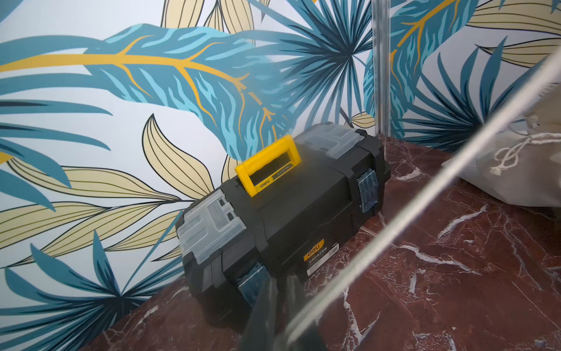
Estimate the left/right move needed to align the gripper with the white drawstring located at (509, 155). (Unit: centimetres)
29.5 centimetres to the right
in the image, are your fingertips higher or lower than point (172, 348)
higher
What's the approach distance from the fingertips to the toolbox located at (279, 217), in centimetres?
approximately 18.1 centimetres
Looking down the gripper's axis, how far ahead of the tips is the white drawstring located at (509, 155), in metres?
approximately 0.173 metres
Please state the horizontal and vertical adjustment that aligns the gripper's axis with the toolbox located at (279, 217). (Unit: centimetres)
0.1 centimetres to the left / 10.4 centimetres down
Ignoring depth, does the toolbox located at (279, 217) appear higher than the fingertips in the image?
yes
